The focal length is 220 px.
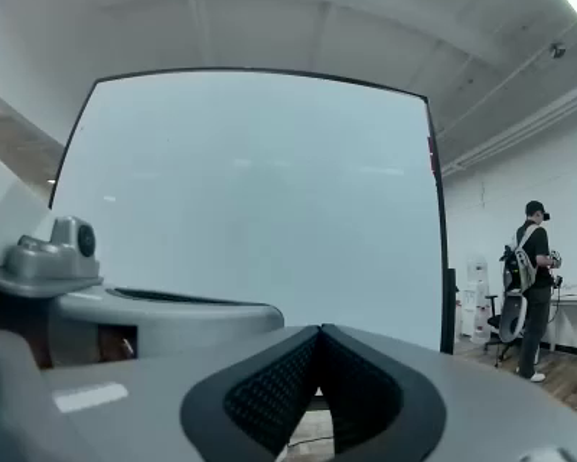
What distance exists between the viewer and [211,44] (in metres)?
2.508

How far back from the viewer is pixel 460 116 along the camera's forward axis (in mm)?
2780

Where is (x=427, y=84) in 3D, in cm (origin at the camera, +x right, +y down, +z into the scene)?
(209.3, -228.1, 252.9)

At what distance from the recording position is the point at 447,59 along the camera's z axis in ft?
6.580

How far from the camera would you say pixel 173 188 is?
1.992ft

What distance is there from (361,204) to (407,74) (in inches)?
130.36

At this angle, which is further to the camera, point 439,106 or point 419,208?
point 439,106

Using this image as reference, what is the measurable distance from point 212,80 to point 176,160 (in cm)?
32.0

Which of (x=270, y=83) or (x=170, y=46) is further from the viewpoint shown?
(x=170, y=46)

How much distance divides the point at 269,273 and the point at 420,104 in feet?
2.546

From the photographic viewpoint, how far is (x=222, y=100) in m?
0.644

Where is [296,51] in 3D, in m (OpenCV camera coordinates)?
(0.038, -2.543, 2.547)

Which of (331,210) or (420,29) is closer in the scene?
(331,210)

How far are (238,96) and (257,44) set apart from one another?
2873 mm

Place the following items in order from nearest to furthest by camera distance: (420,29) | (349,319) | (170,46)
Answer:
(349,319), (420,29), (170,46)

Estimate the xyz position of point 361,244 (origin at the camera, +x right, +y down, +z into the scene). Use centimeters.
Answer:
(20.2, 4.0, 58.4)

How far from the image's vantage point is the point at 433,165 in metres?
0.601

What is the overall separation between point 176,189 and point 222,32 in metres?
3.182

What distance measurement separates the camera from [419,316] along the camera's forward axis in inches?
21.66

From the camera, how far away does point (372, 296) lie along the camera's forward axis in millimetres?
566

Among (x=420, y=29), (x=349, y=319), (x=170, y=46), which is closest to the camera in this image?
(x=349, y=319)

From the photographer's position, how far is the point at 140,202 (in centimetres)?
60.0

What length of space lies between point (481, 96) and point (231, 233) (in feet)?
13.418
